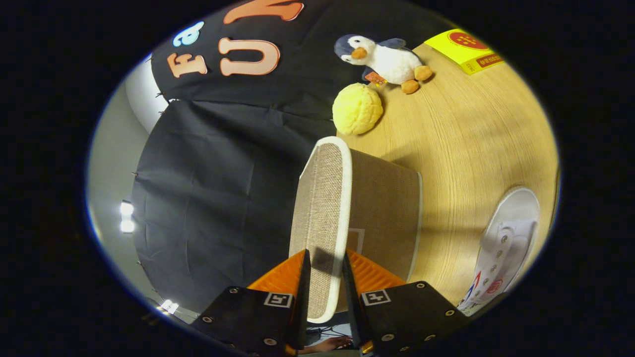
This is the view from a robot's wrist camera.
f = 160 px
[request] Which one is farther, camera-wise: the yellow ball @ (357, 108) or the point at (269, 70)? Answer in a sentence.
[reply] Looking at the yellow ball @ (357, 108) and the point at (269, 70), the one further back is the point at (269, 70).
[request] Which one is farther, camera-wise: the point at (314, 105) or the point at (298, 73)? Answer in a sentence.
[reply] Looking at the point at (314, 105) and the point at (298, 73), the one further back is the point at (314, 105).
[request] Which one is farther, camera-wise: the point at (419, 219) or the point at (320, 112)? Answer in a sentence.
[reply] Looking at the point at (419, 219) and the point at (320, 112), the one further back is the point at (320, 112).
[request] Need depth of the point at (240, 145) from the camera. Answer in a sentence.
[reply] The point at (240, 145) sits 33.8in from the camera.
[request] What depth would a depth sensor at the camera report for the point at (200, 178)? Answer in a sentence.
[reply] In camera coordinates, the point at (200, 178) has a depth of 29.9in.
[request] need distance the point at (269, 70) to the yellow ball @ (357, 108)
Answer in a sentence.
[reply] The point at (269, 70) and the yellow ball @ (357, 108) sit about 23.0in from each other.
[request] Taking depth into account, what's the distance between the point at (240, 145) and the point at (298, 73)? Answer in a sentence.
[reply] Measured in 3D, the distance from the point at (240, 145) to the point at (298, 73) is 22.5in.
